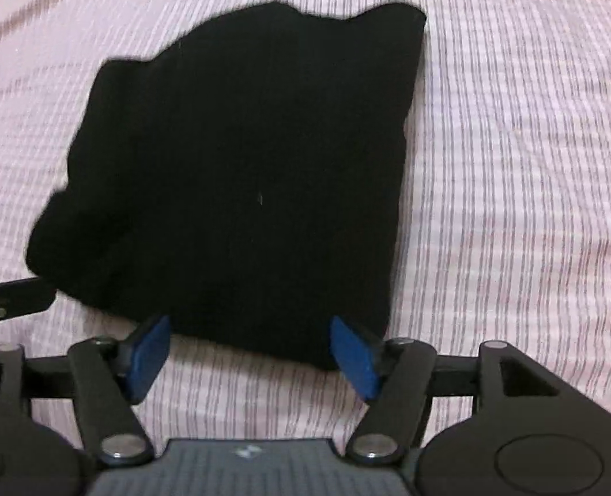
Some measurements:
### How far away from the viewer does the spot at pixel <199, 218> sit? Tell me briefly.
The depth is 25.1cm.

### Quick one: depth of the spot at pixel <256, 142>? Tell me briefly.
Its depth is about 26.2cm.

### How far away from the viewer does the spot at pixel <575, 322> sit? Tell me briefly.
The depth is 21.5cm.

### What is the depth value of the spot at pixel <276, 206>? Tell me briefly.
Roughly 24.6cm.

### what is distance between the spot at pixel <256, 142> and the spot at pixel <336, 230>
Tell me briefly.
Close to 7.8cm.

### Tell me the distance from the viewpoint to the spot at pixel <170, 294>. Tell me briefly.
Around 24.1cm.

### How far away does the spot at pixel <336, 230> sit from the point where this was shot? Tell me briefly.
Somewhere near 23.6cm.

